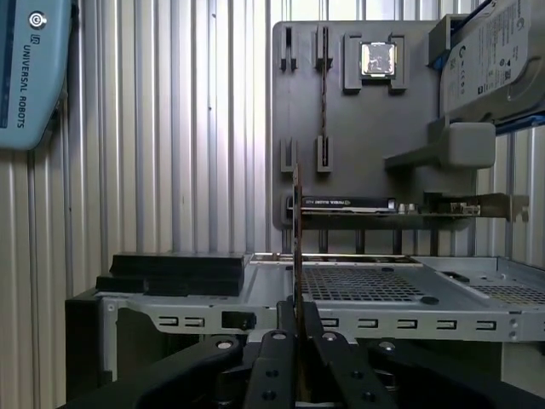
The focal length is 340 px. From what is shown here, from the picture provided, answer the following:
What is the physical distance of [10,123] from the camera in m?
0.322

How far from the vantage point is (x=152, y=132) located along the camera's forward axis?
357 millimetres

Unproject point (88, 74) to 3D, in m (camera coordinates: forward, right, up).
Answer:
(0.357, -0.197, 0.143)

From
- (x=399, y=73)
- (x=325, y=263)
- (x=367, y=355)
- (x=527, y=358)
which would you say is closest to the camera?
(x=367, y=355)

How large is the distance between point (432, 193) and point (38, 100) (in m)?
0.394

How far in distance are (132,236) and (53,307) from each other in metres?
0.119

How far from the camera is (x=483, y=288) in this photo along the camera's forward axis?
283 mm

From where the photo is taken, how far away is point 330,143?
33.1cm

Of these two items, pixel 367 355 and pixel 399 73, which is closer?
pixel 367 355

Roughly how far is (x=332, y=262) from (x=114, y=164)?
0.818 ft

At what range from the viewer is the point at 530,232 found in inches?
13.88

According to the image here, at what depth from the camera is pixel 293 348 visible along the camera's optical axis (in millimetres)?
107

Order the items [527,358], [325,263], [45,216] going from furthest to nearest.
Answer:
[45,216] > [325,263] > [527,358]

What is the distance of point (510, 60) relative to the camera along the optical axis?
0.240 m

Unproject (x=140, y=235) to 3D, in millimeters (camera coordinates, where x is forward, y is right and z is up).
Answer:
(360, -142, -30)

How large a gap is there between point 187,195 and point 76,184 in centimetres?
12.3

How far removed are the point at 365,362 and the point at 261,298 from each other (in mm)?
115

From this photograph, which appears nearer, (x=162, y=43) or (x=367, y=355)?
(x=367, y=355)

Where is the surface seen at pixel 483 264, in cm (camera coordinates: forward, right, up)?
(34.7, 21.9, -5.9)

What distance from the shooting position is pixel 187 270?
0.716 ft

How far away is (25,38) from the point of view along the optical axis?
31.8 centimetres

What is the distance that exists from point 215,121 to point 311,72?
112mm

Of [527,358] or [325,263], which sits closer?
[527,358]
